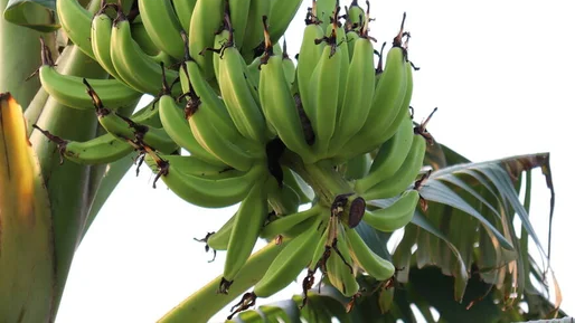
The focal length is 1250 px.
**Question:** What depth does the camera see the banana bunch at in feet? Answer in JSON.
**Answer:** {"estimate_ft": 4.5}

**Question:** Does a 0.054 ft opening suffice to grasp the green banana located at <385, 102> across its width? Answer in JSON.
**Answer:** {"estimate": false}

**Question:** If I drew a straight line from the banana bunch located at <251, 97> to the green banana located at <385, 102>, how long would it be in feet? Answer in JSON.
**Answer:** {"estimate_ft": 0.5}

